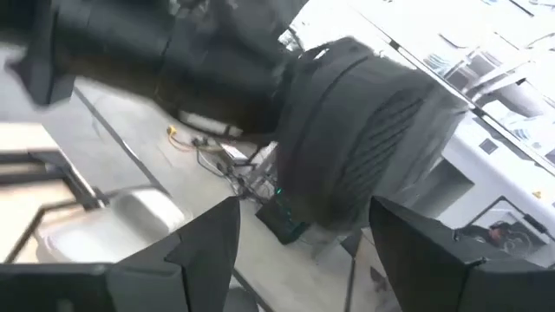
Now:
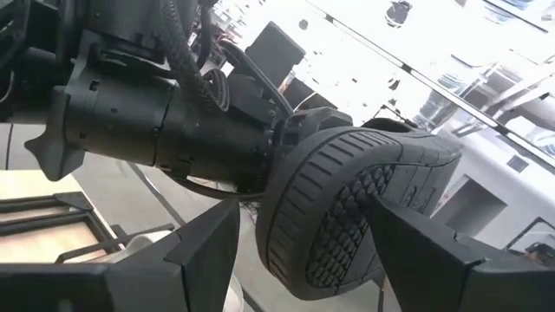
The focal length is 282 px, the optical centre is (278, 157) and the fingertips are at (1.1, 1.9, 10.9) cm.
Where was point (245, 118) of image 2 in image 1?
[255, 54]
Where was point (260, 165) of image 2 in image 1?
[268, 105]
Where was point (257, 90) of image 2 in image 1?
[268, 24]
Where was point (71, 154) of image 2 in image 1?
[59, 80]
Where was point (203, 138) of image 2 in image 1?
[210, 70]
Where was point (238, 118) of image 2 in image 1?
[246, 54]
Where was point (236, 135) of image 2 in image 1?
[244, 71]
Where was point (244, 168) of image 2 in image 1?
[251, 110]
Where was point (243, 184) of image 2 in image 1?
[248, 129]
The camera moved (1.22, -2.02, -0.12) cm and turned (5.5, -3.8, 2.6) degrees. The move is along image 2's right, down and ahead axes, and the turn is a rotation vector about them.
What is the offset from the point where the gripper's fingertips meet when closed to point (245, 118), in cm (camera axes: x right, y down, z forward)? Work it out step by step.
In image 1: (255, 54)
Lens distortion: small
Corrected for the turn = (255, 54) rotated by (-5.5, 3.8, -2.6) degrees = (270, 85)
Parallax in y = 85 - 118 = -33 px
Pixels from centre = 85 - 157 = -72 px
Depth = (focal length · move down - pixels from centre · move ahead) / parallax = (282 · (-2.02) - (-72) · (-0.12)) / (-33) = (-569.64 - 8.64) / (-33) = -578.28 / (-33) = 17.5 cm
Right of the camera = (x - centre x) · depth / focal length = (245 - 278) · 17.5 / 282 = -2.0 cm
Down from the camera = (y - centre y) · depth / focal length = (118 - 157) · 17.5 / 282 = -2.4 cm
From the fingertips = (right, down, depth) - fingertips = (-2.0, -2.4, 17.5) - (1.1, 1.9, 10.9) = (-3.1, -4.3, 6.6) cm
Would closing now pinch that exact spot? no
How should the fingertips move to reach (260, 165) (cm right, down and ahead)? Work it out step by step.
In image 1: (268, 105)
Lens distortion: small
Corrected for the turn = (268, 105) rotated by (-5.5, 3.8, -2.6) degrees = (285, 133)
Parallax in y = 133 - 165 = -32 px
Pixels from centre = 133 - 157 = -24 px
Depth = (focal length · move down - pixels from centre · move ahead) / parallax = (282 · (-2.02) - (-24) · (-0.12)) / (-32) = (-569.64 - 2.88) / (-32) = -572.52 / (-32) = 17.9 cm
Right of the camera = (x - centre x) · depth / focal length = (260 - 278) · 17.9 / 282 = -1.1 cm
Down from the camera = (y - centre y) · depth / focal length = (165 - 157) · 17.9 / 282 = 0.5 cm
From the fingertips = (right, down, depth) - fingertips = (-1.1, 0.5, 17.9) - (1.1, 1.9, 10.9) = (-2.2, -1.4, 7.0) cm
Would closing now pinch that exact spot? no
